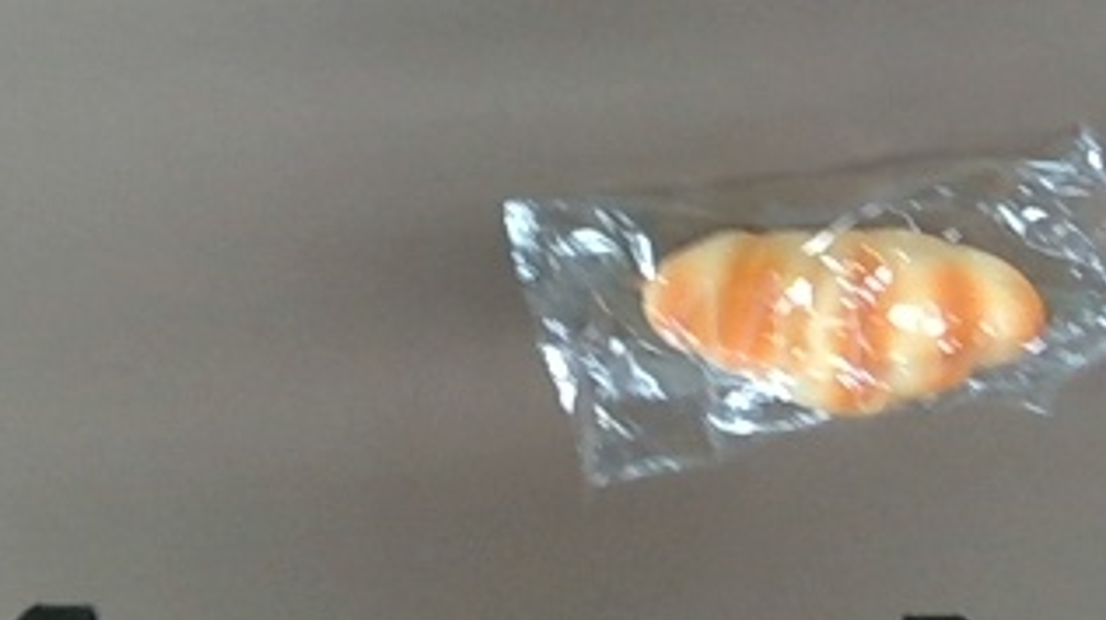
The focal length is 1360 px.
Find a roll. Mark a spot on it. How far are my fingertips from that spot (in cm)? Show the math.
Where the fingertips would meet: at (486, 566), depth ≈ 16.3 cm
Roll: at (831, 313), depth ≈ 43.9 cm
Forward = object depth - fingertip depth = 43.9 - 16.3 = 27.6 cm
Right of the fingertips ≈ 9.1 cm
Down from the fingertips ≈ 0.6 cm
Distance = sqrt(forward^2 + right^2 + down^2) = sqrt(27.6^2 + 9.1^2 + 0.6^2) = 29.1 cm
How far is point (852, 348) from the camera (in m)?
0.440
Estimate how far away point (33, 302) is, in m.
0.485
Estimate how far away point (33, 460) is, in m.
0.500
